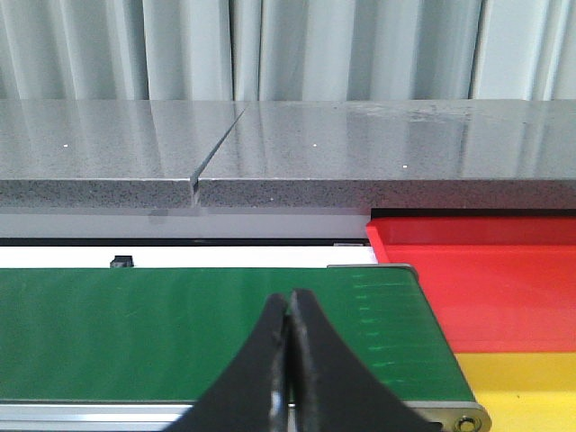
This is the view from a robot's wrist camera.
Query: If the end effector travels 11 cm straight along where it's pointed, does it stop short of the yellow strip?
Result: yes
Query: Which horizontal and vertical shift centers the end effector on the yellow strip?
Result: right by 18.2 cm, down by 18.3 cm
